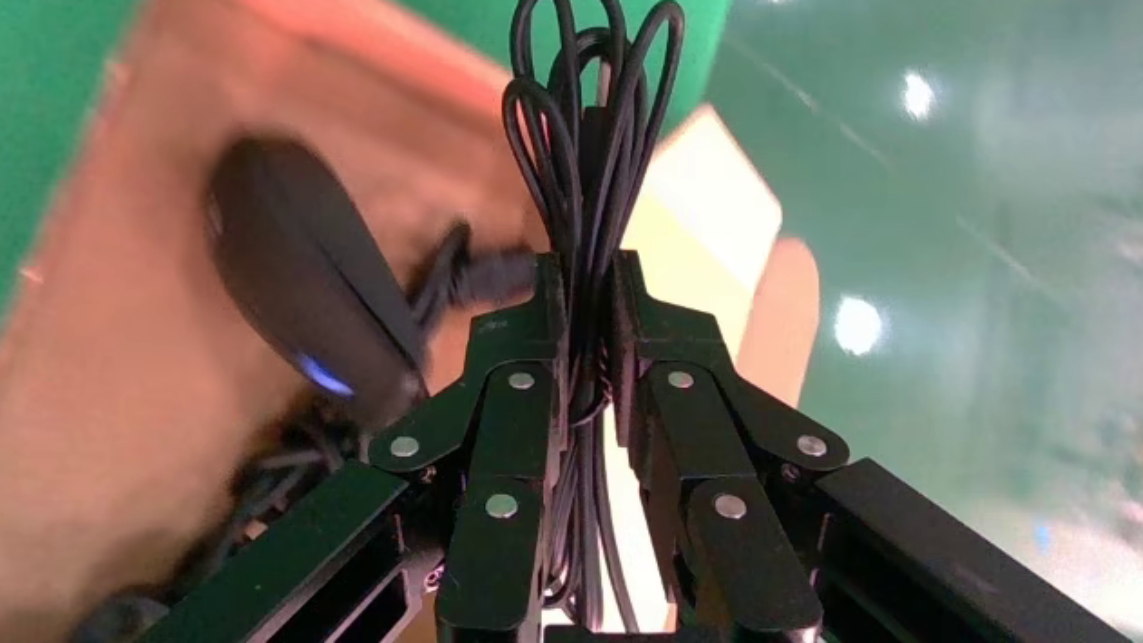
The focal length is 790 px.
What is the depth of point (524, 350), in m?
0.12
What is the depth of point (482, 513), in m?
0.09
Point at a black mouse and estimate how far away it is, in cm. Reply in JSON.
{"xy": [301, 276], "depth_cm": 24.4}
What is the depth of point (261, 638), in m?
0.07
